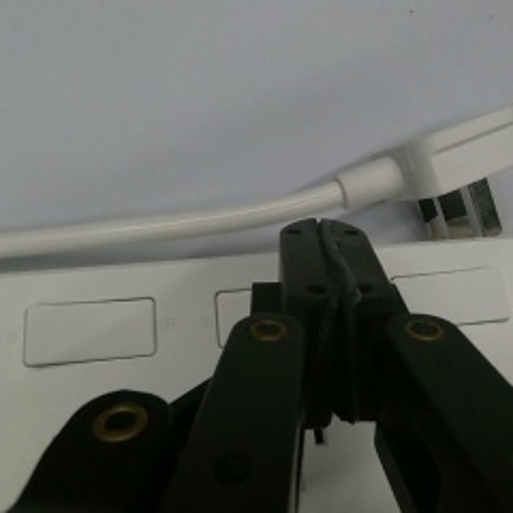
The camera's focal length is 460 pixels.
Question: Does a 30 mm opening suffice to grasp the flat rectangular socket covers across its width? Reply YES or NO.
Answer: YES

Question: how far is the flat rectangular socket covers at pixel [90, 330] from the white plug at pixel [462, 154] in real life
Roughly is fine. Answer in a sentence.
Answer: Going straight from the white plug to the flat rectangular socket covers covers 103 mm.

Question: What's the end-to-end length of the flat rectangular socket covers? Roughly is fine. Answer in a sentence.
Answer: At full length, the flat rectangular socket covers measure close to 29 mm.

